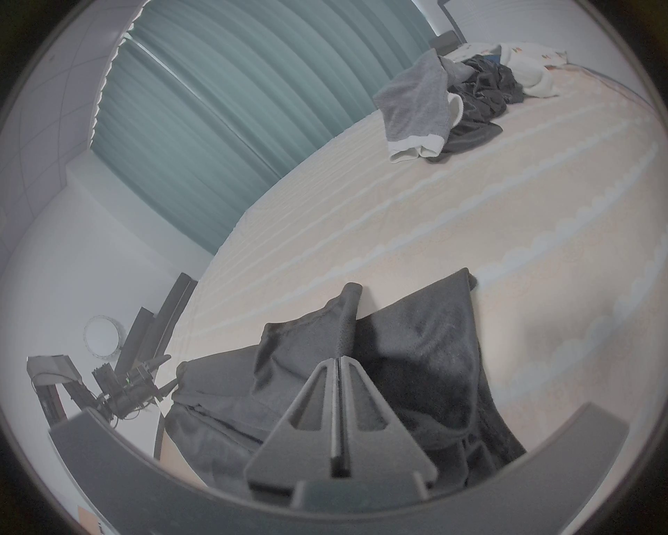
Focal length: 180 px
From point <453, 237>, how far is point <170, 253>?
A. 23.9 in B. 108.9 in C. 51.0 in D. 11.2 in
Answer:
B. 108.9 in
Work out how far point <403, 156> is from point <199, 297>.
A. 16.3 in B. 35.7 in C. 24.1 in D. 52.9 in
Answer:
B. 35.7 in
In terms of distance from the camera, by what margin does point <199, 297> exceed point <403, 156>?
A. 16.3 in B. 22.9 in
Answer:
A. 16.3 in
